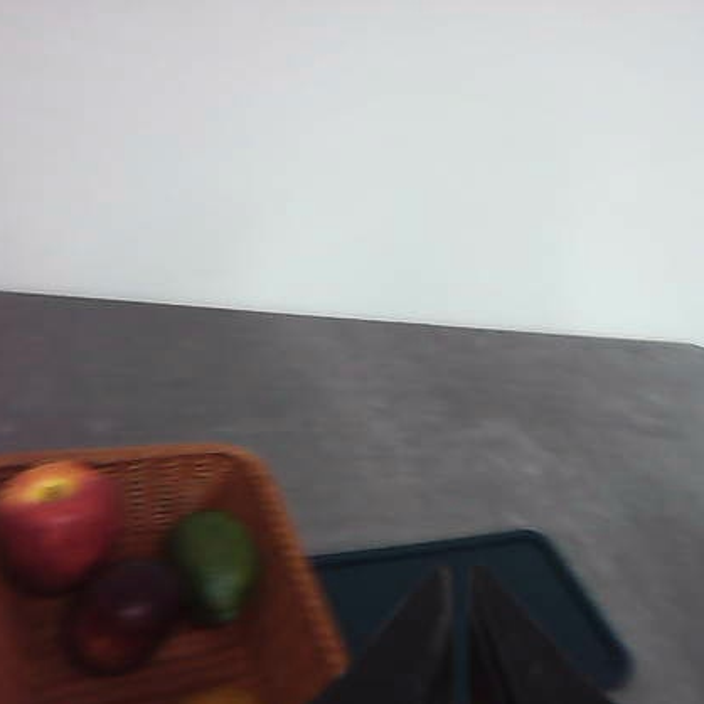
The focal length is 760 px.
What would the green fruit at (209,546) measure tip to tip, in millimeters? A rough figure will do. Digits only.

71

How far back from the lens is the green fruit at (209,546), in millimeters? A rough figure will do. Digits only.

485

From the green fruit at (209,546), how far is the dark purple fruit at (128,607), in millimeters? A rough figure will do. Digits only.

66

